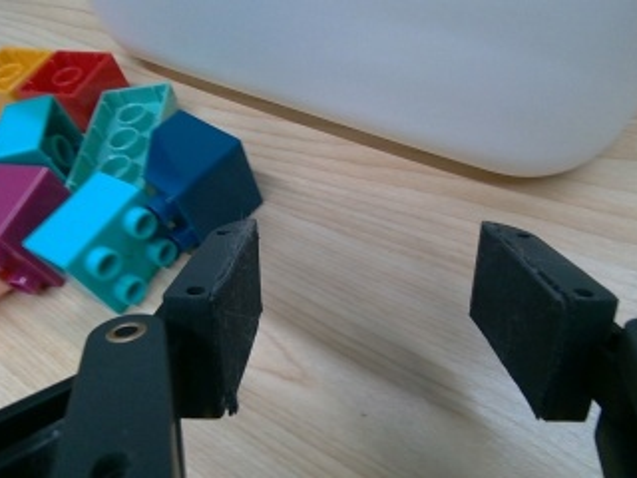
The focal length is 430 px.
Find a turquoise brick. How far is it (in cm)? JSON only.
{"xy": [98, 239], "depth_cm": 12.4}
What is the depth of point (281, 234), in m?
0.153
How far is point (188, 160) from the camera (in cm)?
13.7
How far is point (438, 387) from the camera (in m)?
0.117
